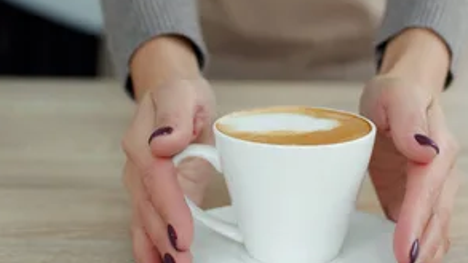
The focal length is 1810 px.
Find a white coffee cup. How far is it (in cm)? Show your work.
Pixel: (286, 193)
Opposite edges: (173, 161), (355, 201)
Apparent span = √((355 − 173)² + (201 − 161)²) = 186 px
Physical span ≈ 12.7 cm
Depth = focal length × physical span ÷ apparent span = 1810 × 12.7 ÷ 186 = 123.6 cm
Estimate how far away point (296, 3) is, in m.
2.040
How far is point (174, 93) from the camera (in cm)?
133.2
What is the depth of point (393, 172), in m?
1.375
